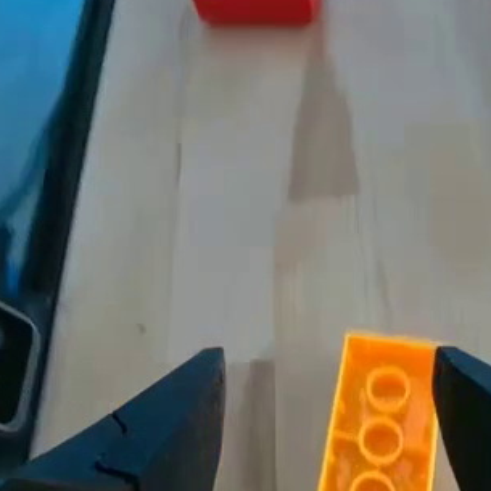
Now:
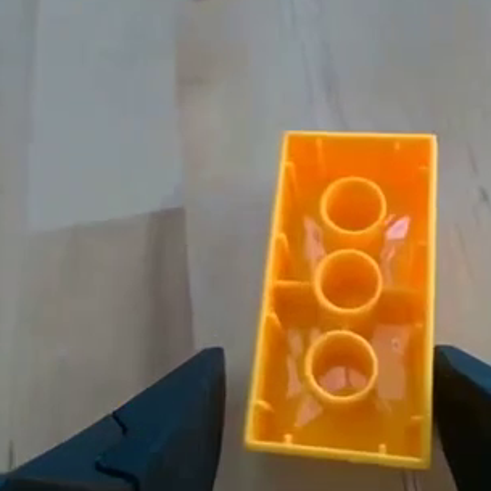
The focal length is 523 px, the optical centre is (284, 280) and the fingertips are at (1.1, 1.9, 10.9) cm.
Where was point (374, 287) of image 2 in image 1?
[397, 445]
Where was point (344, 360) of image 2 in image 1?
out of view
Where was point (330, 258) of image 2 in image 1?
[370, 422]
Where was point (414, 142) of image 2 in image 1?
[428, 349]
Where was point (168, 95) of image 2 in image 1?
[267, 274]
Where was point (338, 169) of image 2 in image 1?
[379, 360]
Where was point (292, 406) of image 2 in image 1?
out of view
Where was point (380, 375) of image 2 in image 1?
out of view
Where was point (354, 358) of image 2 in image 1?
out of view
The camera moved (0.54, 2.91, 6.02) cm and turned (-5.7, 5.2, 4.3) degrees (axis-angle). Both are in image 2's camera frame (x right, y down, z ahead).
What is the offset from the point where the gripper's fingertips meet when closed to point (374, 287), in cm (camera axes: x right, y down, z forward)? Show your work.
Same point in image 1: (397, 445)
Lens distortion: small
Corrected for the turn = (397, 445) rotated by (5.7, -5.2, -4.3) degrees = (356, 380)
Disparity in y = 380 − 287 = 93 px
Pixels from centre = 380 − 280 = 100 px
Depth = (focal length × move down − pixels from centre × move ahead) / disparity = (523 × 2.91 − 100 × 6.02) / 93 = (1521.93 − 602) / 93 = 919.93 / 93 = 9.9 cm
Right of the camera = (x − centre x) × depth / focal length = (374 − 284) × 9.9 / 523 = 1.7 cm
Down from the camera = (y − centre y) × depth / focal length = (287 − 280) × 9.9 / 523 = 0.1 cm
Offset = (right, down, depth) − fingertips = (1.7, 0.1, 9.9) − (1.1, 1.9, 10.9) = (0.6, -1.8, -1.0) cm
Between the fingers? no
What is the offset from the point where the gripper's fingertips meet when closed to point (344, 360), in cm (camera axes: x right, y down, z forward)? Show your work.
Same point in image 1: out of view, so can't triangulate
Depth by eye ≈ 9.7 cm
Right of the camera = (x − centre x) × depth / focal length = (344 − 284) × 9.7 / 523 = 1.1 cm
Down from the camera = (y − centre y) × depth / focal length = (360 − 280) × 9.7 / 523 = 1.5 cm
Offset = (right, down, depth) − fingertips = (1.1, 1.5, 9.7) − (1.1, 1.9, 10.9) = (0.0, -0.4, -1.2) cm
Between the fingers? yes
